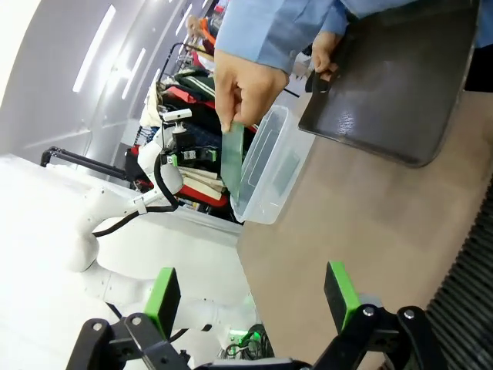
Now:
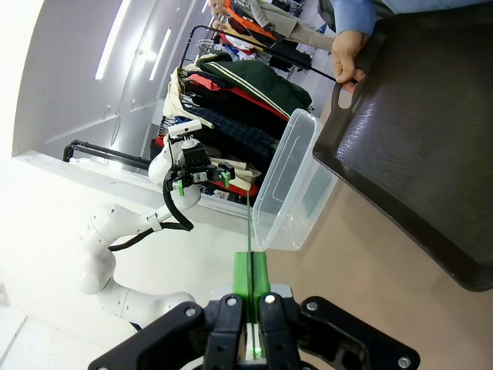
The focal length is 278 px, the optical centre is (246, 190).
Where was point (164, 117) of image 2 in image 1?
[141, 127]
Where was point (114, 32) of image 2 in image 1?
[94, 46]
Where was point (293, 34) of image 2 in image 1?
hidden
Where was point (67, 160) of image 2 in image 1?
[44, 165]
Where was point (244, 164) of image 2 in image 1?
[215, 174]
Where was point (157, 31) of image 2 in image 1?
[133, 50]
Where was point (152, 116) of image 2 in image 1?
[121, 135]
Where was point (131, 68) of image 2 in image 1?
[106, 85]
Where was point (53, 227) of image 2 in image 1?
[28, 230]
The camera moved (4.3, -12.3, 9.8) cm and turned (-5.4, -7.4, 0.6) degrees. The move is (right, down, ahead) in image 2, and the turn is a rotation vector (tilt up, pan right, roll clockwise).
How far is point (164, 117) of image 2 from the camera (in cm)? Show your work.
Match in image 1: (141, 127)
Lens distortion: too large to triangulate
Estimated depth ≈ 186.8 cm
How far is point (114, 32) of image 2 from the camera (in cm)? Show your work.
Match in image 1: (94, 46)
Lens distortion: too large to triangulate
Estimated depth ≈ 255.6 cm
